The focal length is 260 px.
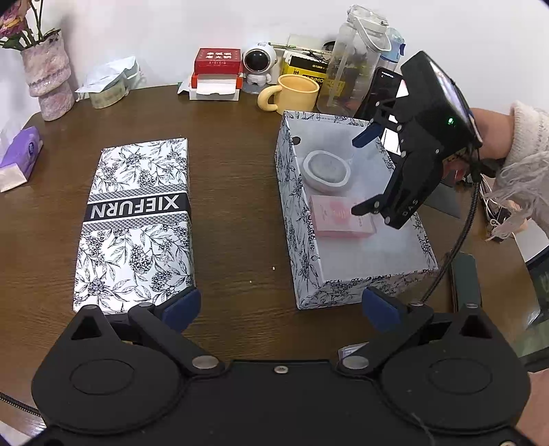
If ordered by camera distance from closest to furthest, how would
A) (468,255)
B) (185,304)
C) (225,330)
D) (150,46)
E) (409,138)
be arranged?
(185,304), (409,138), (225,330), (468,255), (150,46)

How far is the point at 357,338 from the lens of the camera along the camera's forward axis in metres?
0.301

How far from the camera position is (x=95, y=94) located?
1.436ft

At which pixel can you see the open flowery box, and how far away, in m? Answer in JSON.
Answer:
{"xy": [357, 271], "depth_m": 0.353}

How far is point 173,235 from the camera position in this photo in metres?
0.295

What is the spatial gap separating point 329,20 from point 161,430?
730mm

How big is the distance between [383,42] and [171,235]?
1.769ft

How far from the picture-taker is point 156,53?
1.568ft

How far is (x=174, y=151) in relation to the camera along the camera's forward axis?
370 mm

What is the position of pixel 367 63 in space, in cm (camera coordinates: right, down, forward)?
(18.2, -34.3, 44.2)

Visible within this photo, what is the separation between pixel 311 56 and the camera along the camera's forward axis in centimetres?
53.8

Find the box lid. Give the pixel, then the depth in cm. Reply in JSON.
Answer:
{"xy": [137, 223], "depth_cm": 29.3}

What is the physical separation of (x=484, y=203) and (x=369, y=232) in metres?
0.426

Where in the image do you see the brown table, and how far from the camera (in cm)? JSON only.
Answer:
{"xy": [237, 192], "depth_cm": 39.5}

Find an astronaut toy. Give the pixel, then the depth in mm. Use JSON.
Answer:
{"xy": [260, 65], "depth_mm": 516}

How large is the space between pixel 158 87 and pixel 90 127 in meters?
0.209

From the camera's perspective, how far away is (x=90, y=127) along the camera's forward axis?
1.398ft

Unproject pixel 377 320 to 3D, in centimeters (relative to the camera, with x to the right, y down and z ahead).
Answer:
(4.9, 4.9, 11.9)

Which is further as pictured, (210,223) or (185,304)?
(210,223)

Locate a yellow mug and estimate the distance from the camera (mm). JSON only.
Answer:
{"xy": [292, 94], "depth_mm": 485}

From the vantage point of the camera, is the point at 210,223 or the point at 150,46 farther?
the point at 150,46

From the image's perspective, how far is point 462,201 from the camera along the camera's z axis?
51.0 centimetres
